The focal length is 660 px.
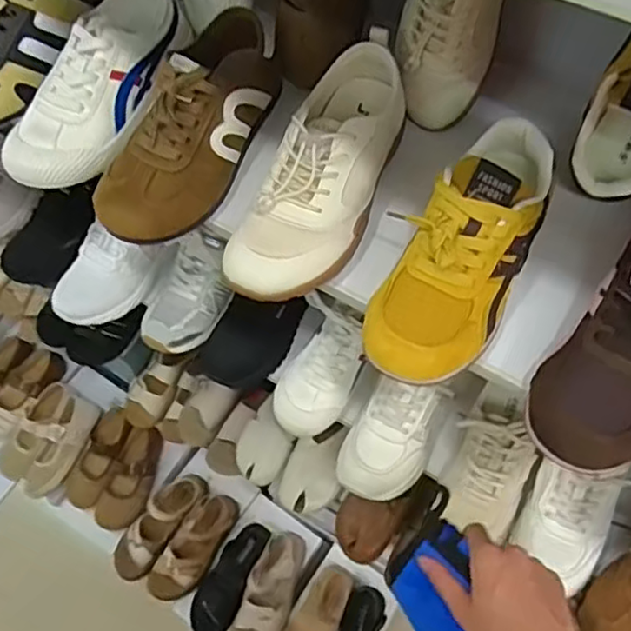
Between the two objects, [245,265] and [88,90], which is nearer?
[245,265]

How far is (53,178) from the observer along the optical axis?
0.609 m

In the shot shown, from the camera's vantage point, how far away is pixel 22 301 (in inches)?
62.45

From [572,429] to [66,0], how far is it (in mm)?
623

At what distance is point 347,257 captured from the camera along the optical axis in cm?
56.0

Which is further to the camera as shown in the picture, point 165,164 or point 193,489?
point 193,489

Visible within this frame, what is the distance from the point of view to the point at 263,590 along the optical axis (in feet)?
4.460

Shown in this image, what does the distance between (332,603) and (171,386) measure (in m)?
0.557

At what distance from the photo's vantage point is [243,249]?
0.530m

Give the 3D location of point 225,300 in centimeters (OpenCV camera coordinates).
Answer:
(-12.3, -2.1, 90.3)

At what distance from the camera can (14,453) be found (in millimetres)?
1574

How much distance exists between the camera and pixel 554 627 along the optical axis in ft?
1.622

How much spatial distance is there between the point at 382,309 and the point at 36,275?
2.344ft

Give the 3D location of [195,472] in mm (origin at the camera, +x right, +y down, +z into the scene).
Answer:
(-283, 368, 1555)

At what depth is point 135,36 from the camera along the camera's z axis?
0.623 metres

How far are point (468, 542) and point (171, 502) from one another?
1019 mm

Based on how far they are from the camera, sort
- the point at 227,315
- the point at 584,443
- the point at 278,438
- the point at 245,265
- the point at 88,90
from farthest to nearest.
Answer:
the point at 278,438
the point at 227,315
the point at 88,90
the point at 245,265
the point at 584,443

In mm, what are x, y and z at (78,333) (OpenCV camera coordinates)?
(-495, 37, 1385)

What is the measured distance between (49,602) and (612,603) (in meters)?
1.332

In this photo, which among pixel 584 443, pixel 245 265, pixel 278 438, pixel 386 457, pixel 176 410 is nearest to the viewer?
pixel 584 443

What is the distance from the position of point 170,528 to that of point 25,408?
497 millimetres

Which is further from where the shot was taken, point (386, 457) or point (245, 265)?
point (386, 457)

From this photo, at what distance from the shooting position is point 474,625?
524 millimetres
